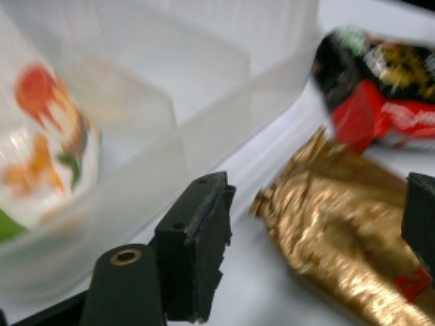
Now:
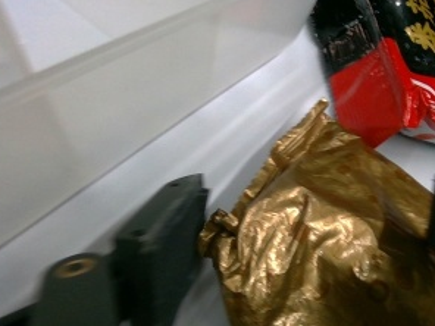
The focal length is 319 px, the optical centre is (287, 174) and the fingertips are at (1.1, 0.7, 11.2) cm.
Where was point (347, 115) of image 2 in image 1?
[343, 134]
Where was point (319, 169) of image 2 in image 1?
[320, 165]
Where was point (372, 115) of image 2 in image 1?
[357, 132]
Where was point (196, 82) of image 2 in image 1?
[242, 126]
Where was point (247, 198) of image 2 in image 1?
[277, 182]
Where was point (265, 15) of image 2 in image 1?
[278, 81]
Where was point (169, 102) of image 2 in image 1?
[228, 138]
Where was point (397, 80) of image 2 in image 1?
[371, 106]
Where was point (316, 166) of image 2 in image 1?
[319, 164]
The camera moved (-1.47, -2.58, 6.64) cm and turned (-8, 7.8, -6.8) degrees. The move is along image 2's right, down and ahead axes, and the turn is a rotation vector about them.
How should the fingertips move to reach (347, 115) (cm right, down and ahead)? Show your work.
Match in image 1: (343, 134)
Lens distortion: small
With the camera's turn undone = (343, 134) rotated by (8, -7.8, 6.8) degrees = (307, 93)
Disparity in x = 307 − 347 = -40 px
Pixels from centre = 307 − 287 = 20 px
Depth = (focal length × move right − pixels from centre × move ahead) ÷ disparity = (319 × (-1.47) − 20 × 6.64) ÷ (-40) = (-468.93 − 132.8) ÷ (-40) = -601.73 ÷ (-40) = 15.0 cm
Right of the camera = (x − centre x) × depth ÷ focal length = (347 − 287) × 15.0 ÷ 319 = 2.8 cm
Down from the camera = (y − centre y) × depth ÷ focal length = (115 − 174) × 15.0 ÷ 319 = -2.8 cm
Offset = (right, down, depth) − fingertips = (2.8, -2.8, 15.0) − (1.1, 0.7, 11.2) = (1.7, -3.5, 3.8) cm
Would the fingertips close on that exact spot? no
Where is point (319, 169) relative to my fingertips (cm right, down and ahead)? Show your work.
Match in image 1: (320, 165)
Lens distortion: small
With the camera's turn undone = (320, 165) rotated by (8, -7.8, 6.8) degrees = (280, 122)
Disparity in y = 122 − 169 = -47 px
Pixels from centre = 122 − 174 = -52 px
Depth = (focal length × move down − pixels from centre × move ahead) ÷ disparity = (319 × (-2.58) − (-52) × 6.64) ÷ (-47) = (-823.02 − (-345.28)) ÷ (-47) = -477.74 ÷ (-47) = 10.2 cm
Right of the camera = (x − centre x) × depth ÷ focal length = (319 − 287) × 10.2 ÷ 319 = 1.0 cm
Down from the camera = (y − centre y) × depth ÷ focal length = (169 − 174) × 10.2 ÷ 319 = -0.2 cm
Offset = (right, down, depth) − fingertips = (1.0, -0.2, 10.2) − (1.1, 0.7, 11.2) = (-0.1, -0.9, -1.0) cm
Would the fingertips close on that exact spot? maybe
